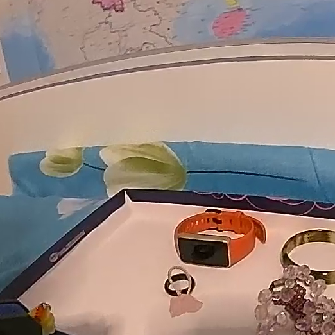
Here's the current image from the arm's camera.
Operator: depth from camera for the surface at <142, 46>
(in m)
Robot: 0.442 metres
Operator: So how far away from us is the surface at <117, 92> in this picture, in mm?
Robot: 484 millimetres
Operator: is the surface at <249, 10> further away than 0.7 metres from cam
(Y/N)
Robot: N
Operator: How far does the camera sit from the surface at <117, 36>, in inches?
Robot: 17.8 inches
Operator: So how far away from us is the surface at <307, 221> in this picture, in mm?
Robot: 307 millimetres
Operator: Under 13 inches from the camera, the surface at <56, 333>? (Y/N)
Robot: Y
